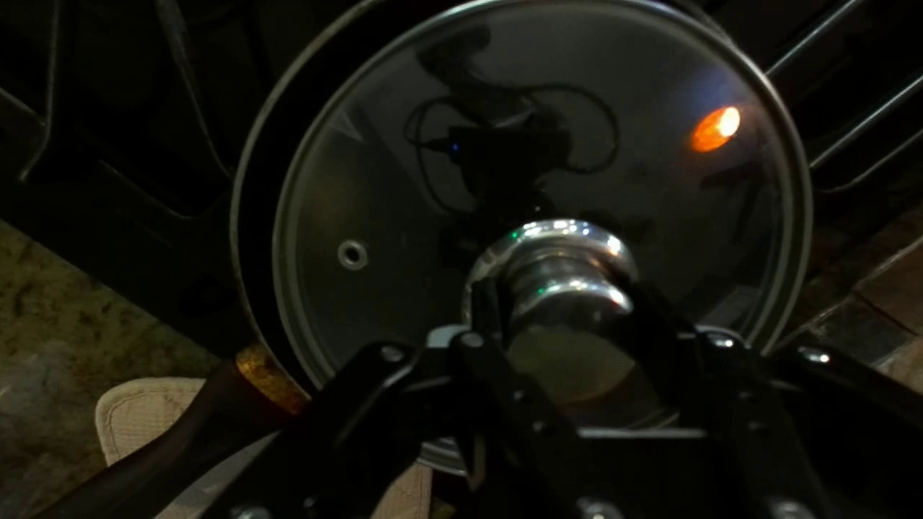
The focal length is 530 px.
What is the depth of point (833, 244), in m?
0.33
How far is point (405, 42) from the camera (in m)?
0.16
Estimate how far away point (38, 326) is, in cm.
30.0
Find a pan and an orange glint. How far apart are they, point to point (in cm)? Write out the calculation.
Pan: pixel (254, 215), depth ≈ 17.9 cm
Orange glint: pixel (715, 130), depth ≈ 17.7 cm
Gap across the image ≈ 15.8 cm
Depth gap = 17.9 − 17.7 = 0.2 cm
Total distance = √(gap across the image² + depth gap²) = √(15.8² + 0.2²) = 15.8 cm
